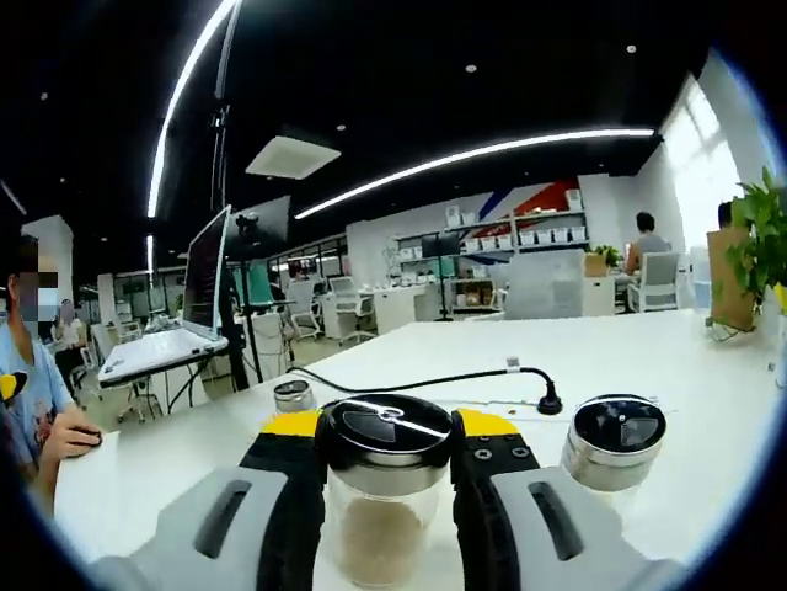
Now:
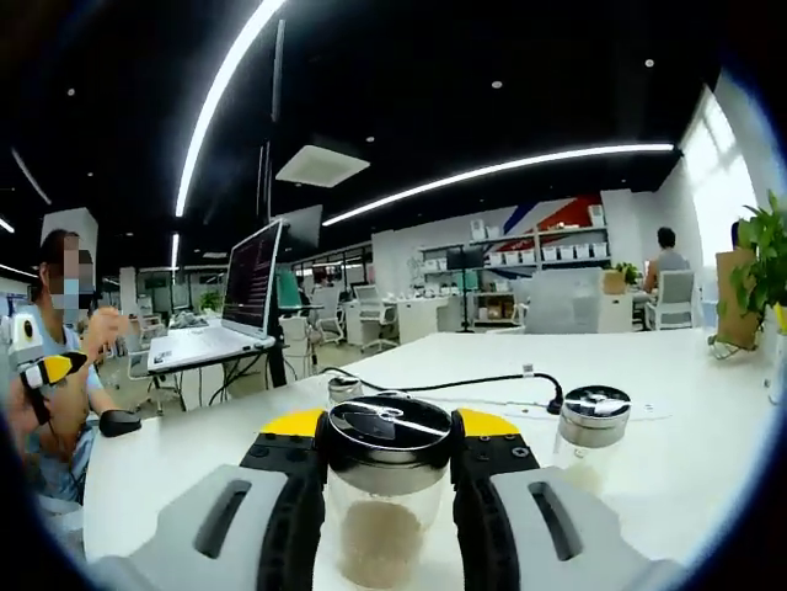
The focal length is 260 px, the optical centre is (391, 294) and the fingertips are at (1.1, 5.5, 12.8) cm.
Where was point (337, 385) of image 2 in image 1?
[282, 394]
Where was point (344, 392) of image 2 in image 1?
[292, 400]
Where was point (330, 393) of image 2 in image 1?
[276, 401]
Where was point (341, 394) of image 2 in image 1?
[289, 403]
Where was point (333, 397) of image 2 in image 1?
[280, 405]
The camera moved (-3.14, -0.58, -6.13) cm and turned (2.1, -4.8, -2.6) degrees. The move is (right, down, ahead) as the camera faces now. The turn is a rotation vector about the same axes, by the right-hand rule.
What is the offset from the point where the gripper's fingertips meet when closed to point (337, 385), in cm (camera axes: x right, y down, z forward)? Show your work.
Match in image 1: (282, 394)
Lens distortion: too large to triangulate
Depth ≈ 31.4 cm
Right of the camera ≈ -6.9 cm
Down from the camera ≈ 11.8 cm
Offset = (right, down, depth) - fingertips = (-6.9, 11.8, 31.4) - (1.1, 5.5, 12.8) = (-8.0, 6.3, 18.6) cm
Between the fingers? no
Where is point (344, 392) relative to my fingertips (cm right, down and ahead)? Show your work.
Match in image 1: (292, 400)
Lens distortion: too large to triangulate
Depth ≈ 31.0 cm
Right of the camera ≈ -5.9 cm
Down from the camera ≈ 12.4 cm
Offset = (right, down, depth) - fingertips = (-5.9, 12.4, 31.0) - (1.1, 5.5, 12.8) = (-7.0, 6.9, 18.2) cm
Between the fingers? no
